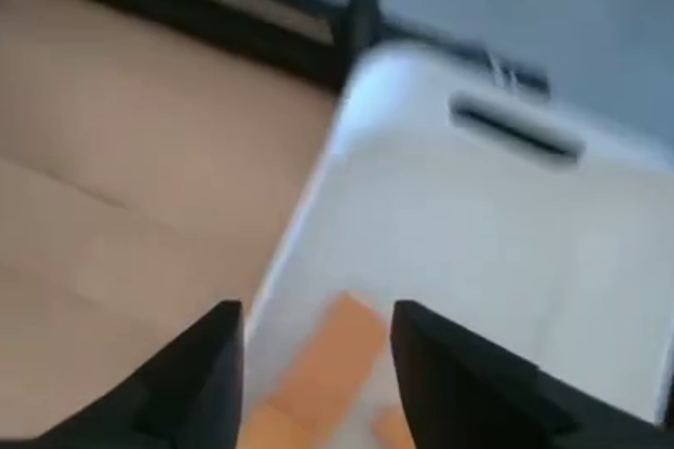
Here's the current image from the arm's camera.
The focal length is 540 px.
The Euclidean distance from the gripper fingertips to the white bin at pixel (517, 258) is 19 cm.
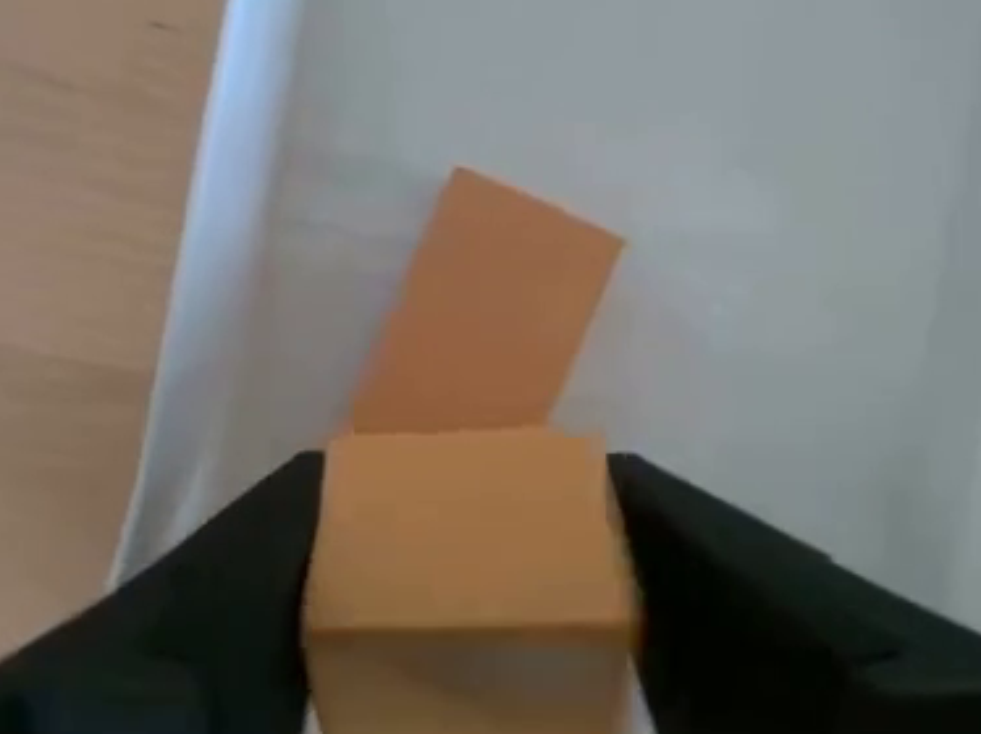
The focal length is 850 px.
The Euclidean distance from the gripper fingertips to the orange block is 3 cm.
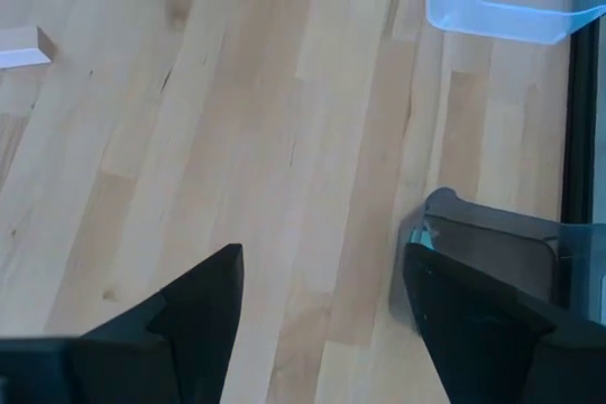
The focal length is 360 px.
The Euclidean distance from the gripper fingertips to the grey bin at pixel (510, 269) is 38 cm.
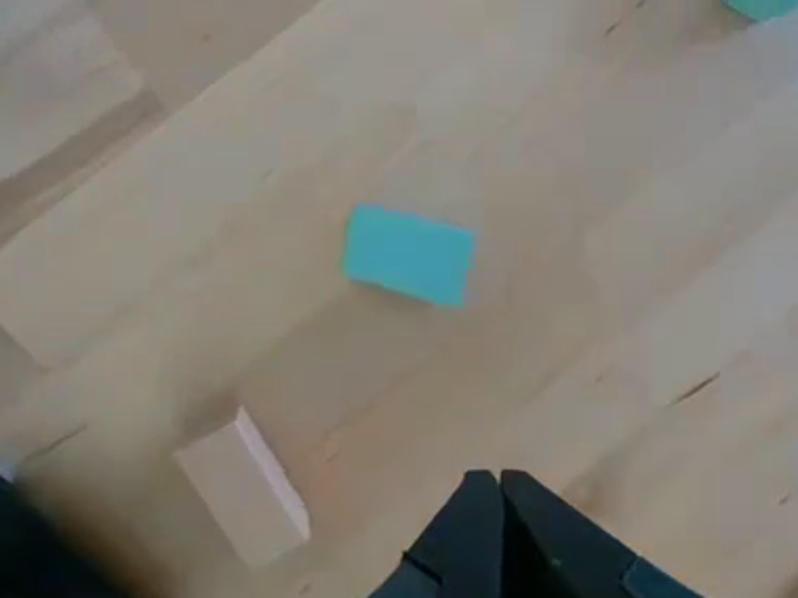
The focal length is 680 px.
The Euclidean distance from the gripper fingertips to the tan block is 20 cm.
